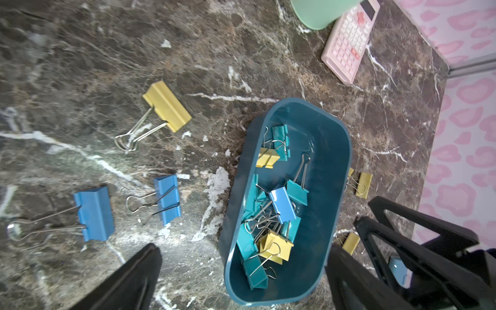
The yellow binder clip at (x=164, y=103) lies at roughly nineteen centimetres from the camera.
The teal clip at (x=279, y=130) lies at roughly twenty-seven centimetres from the camera.
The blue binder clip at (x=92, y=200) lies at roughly eighteen centimetres from the camera.
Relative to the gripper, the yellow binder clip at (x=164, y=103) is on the left.
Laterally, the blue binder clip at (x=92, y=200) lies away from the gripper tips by fifteen centimetres left.
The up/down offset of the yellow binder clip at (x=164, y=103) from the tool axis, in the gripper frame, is five centimetres up.
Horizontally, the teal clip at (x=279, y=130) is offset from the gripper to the right.
